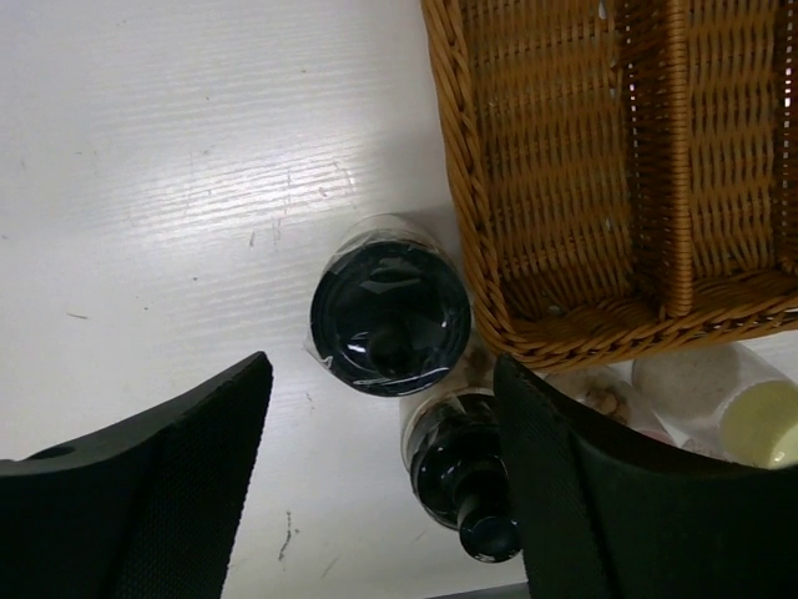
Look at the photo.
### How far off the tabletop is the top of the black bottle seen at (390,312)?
approximately 11 centimeters

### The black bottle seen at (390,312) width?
approximately 6 centimeters

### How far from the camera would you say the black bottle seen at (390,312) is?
approximately 18 centimeters

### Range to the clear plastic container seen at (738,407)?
approximately 23 centimeters

